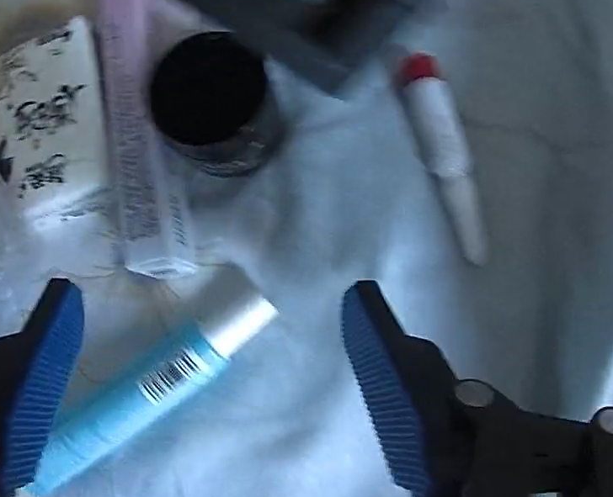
Along the viewing direction, how far away is the surface at 576,250? Roughly 137 millimeters.
Hey, which is nearer the camera, the surface at 481,422 or the surface at 177,340? The surface at 481,422, it seems.
I need to know: is the surface at 92,22 over 360 millimeters from the camera? Write 1 for yes and 0 for no. 0
If you measured straight from the surface at 481,422 to the surface at 183,23 with a ruler, what would you get? I'd say 144 millimeters.
From the camera, how far is the surface at 183,23? 153 millimeters from the camera.
Has the surface at 91,481 got more than 300 millimeters of space between it and the camera? Write 1 for yes and 0 for no. 0
